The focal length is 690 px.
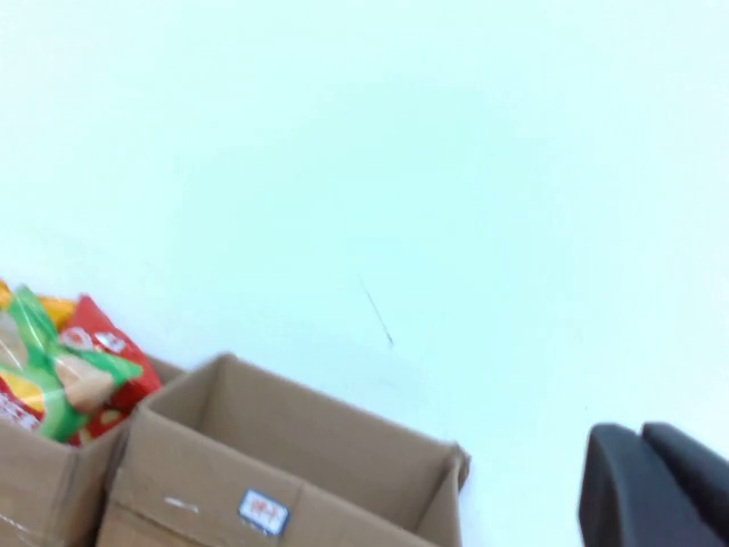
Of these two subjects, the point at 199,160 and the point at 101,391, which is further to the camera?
the point at 199,160

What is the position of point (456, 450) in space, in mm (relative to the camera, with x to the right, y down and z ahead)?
(97, 167, 712)

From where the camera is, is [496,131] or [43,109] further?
[43,109]

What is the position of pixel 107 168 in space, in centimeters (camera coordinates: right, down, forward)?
(-26.7, -12.7, 73.1)

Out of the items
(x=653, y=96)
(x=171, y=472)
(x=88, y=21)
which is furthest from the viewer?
(x=88, y=21)

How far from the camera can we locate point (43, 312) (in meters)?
0.649

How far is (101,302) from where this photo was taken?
767 mm

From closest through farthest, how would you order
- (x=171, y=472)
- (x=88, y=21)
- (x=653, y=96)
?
(x=171, y=472) < (x=653, y=96) < (x=88, y=21)

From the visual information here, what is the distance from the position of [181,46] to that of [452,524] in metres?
0.519

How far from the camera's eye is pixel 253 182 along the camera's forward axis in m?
0.703

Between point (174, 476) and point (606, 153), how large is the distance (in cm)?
46.9

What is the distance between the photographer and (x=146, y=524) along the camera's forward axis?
1.902 ft

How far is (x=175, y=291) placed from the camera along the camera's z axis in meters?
0.746

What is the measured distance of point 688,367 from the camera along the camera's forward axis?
65.8 centimetres

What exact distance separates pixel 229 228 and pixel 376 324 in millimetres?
182

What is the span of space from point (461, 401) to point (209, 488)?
0.908ft

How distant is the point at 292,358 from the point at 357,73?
29.8 centimetres

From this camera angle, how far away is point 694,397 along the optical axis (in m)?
0.663

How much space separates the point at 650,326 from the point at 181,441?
437mm

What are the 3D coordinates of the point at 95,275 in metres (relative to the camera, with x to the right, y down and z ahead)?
(-0.292, -0.015, 0.761)

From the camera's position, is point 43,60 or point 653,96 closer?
point 653,96

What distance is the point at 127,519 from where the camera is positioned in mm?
585

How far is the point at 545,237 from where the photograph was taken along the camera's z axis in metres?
0.659
